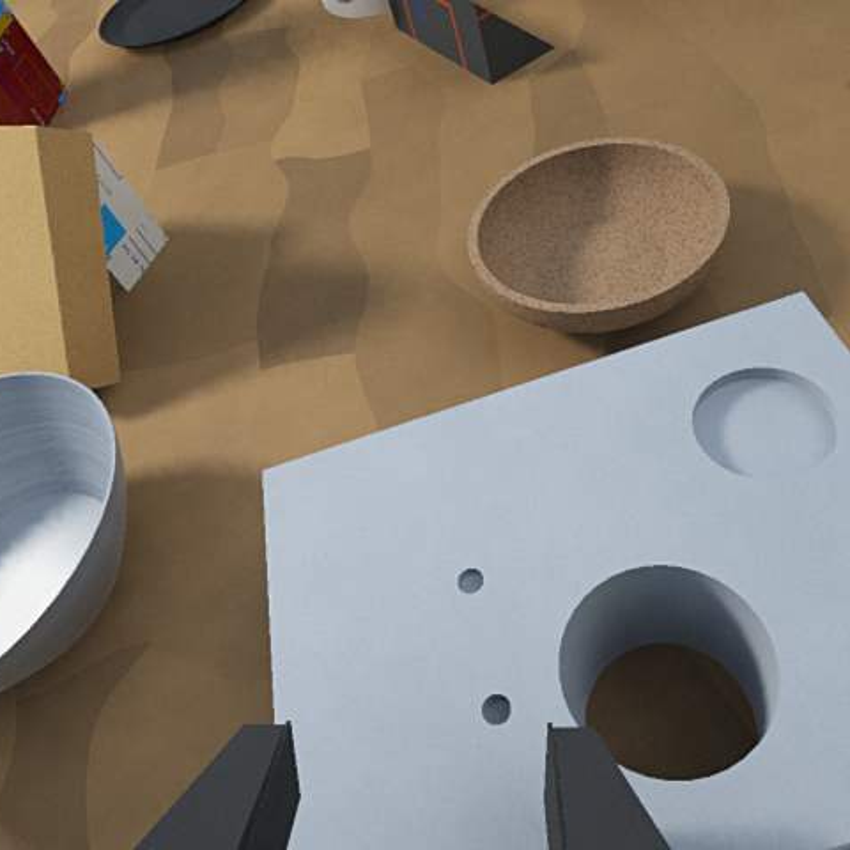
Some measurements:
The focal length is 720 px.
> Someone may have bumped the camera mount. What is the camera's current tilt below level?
51°
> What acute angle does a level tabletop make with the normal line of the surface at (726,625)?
0°
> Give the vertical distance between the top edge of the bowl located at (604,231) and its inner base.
0.9 inches
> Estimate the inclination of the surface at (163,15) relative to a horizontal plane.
0°
